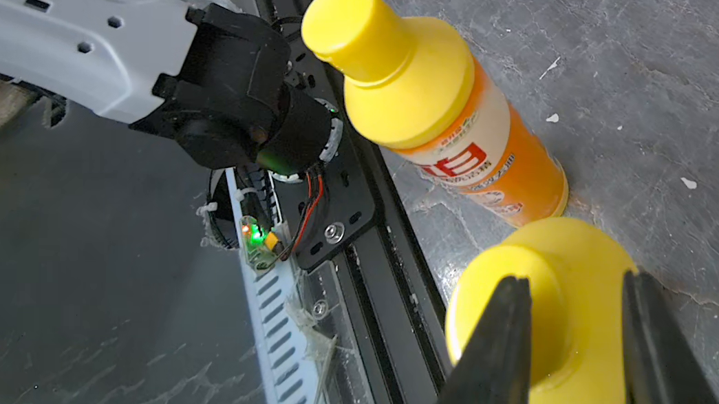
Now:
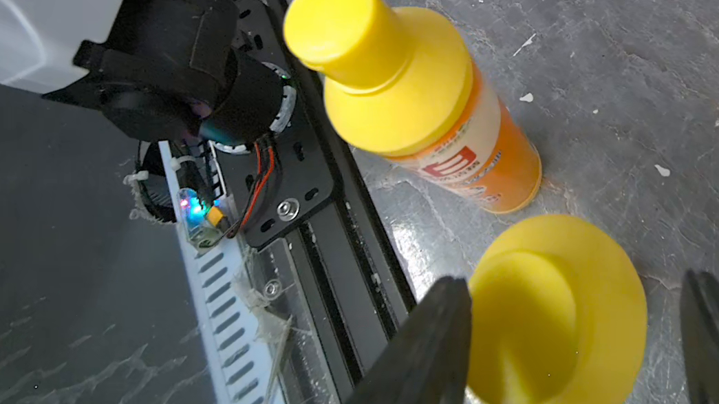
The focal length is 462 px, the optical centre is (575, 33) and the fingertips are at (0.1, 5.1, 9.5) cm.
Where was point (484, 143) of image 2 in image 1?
[493, 143]
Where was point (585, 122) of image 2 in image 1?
[610, 139]
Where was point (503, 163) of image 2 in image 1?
[519, 170]
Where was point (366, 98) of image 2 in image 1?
[373, 91]
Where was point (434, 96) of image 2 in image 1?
[436, 90]
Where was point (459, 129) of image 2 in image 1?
[463, 124]
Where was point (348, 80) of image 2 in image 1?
[356, 73]
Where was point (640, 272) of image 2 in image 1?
[670, 287]
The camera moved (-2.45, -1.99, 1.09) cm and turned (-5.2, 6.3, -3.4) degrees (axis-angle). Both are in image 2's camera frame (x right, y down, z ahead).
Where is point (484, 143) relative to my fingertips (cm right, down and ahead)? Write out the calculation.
In image 1: (493, 143)
Lens distortion: small
Corrected for the turn = (493, 143) rotated by (5.2, -6.3, 3.4) degrees = (436, 95)
Shift in x = 436 - 484 = -48 px
Pixels from centre = 436 - 575 = -139 px
Depth = (focal length × move right - pixels from centre × move ahead) / shift = (462 × (-2.45) - (-139) × 1.09) / (-48) = (-1131.9 - (-151.51)) / (-48) = -980.39 / (-48) = 20.4 cm
Right of the camera ≈ -4.0 cm
Down from the camera ≈ 4.5 cm
Offset = (right, down, depth) - fingertips = (-4.0, 4.5, 20.4) - (0.1, 5.1, 9.5) = (-4.1, -0.6, 10.9) cm
If I closed now, would that point be between the fingertips? no
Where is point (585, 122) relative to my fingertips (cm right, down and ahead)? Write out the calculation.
In image 1: (610, 139)
Lens distortion: small
Corrected for the turn = (610, 139) rotated by (5.2, -6.3, 3.4) degrees = (554, 96)
Shift in x = 554 - 585 = -31 px
Pixels from centre = 554 - 575 = -21 px
Depth = (focal length × move right - pixels from centre × move ahead) / shift = (462 × (-2.45) - (-21) × 1.09) / (-31) = (-1131.9 - (-22.89)) / (-31) = -1109.01 / (-31) = 35.8 cm
Right of the camera ≈ 0.7 cm
Down from the camera ≈ 6.5 cm
Offset = (right, down, depth) - fingertips = (0.7, 6.5, 35.8) - (0.1, 5.1, 9.5) = (0.6, 1.4, 26.3) cm
If I closed now, would that point be between the fingertips? no
